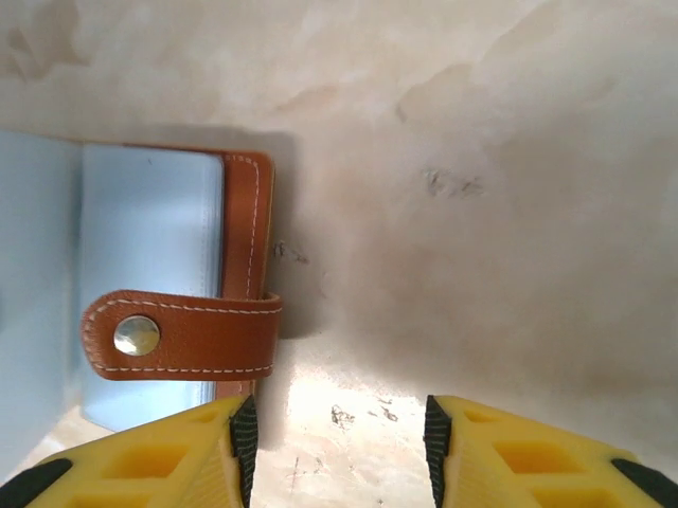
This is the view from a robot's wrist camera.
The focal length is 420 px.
How far from pixel column 602, row 50 is the card holder at column 148, row 245? In centimetres, please.
Roughly 13.4 centimetres.
At what distance from the camera does the table at column 509, row 159 appear? In centimetres, please.
Roughly 10.6 centimetres.
How distant is pixel column 389, row 325 from the table at column 509, row 159? In centimetres, please.
Roughly 5.6 centimetres.
For my depth test, please say which of pixel column 499, row 103 and the card holder at column 148, row 245 is the farther object.
The card holder at column 148, row 245.
depth of pixel column 188, row 456
In centimetres, please.
Roughly 6.6 centimetres.
need distance pixel column 188, row 456 to pixel column 499, row 103
In centimetres, please.
Roughly 10.4 centimetres.
Give the depth of pixel column 389, row 325 relative to the camera. In centimetres, please.
Roughly 12.2 centimetres.
With pixel column 602, row 50 as zero, what's the depth of pixel column 161, row 229? In centimetres, please.
Roughly 3.1 centimetres.
